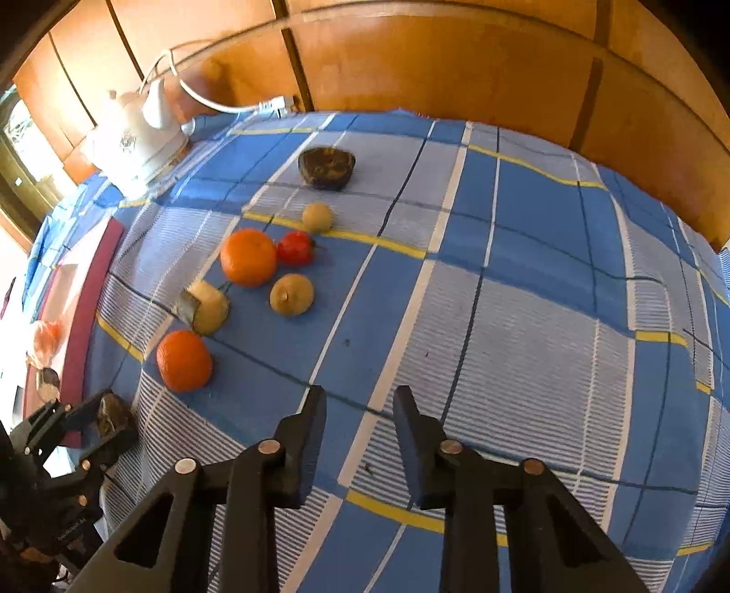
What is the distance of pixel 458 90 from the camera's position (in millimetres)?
244

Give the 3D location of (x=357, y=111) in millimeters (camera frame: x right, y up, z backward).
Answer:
(-2, 300, -325)

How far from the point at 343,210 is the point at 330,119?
18.9 cm

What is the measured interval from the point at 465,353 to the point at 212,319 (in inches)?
6.36

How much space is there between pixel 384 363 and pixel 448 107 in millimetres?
335

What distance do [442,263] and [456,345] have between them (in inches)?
2.28

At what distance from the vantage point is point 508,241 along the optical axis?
18.2 cm

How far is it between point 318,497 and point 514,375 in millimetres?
130

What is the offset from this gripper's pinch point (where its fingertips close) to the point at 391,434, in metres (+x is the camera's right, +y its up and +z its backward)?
(0.016, -0.025, -0.010)

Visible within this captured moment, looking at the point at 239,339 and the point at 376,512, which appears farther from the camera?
the point at 239,339

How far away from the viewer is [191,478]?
58 mm

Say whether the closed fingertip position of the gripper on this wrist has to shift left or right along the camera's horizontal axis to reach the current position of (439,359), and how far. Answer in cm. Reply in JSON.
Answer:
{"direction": "right", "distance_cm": 4.5}

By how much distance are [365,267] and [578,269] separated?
6.52 inches

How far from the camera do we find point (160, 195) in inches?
10.73

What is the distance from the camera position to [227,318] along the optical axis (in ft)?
0.61

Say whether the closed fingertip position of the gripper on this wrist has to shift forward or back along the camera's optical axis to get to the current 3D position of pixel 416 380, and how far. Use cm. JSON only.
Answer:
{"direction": "forward", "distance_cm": 2.2}

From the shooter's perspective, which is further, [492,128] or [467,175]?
[492,128]

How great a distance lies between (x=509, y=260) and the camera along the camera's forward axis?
0.17 m

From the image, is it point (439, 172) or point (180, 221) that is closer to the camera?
point (439, 172)

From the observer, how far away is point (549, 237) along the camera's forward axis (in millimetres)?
179

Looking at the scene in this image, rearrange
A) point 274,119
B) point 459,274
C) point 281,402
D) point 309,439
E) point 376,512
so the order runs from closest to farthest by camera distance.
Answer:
point 309,439 < point 376,512 < point 281,402 < point 459,274 < point 274,119

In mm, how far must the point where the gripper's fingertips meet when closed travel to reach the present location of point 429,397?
41

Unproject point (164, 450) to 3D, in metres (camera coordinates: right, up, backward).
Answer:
(-0.128, -0.086, -0.136)

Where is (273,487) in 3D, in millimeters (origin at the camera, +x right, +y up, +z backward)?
(-24, -46, -64)

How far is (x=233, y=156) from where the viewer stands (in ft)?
0.94

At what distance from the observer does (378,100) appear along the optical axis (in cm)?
29.9

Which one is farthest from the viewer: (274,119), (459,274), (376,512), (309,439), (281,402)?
(274,119)
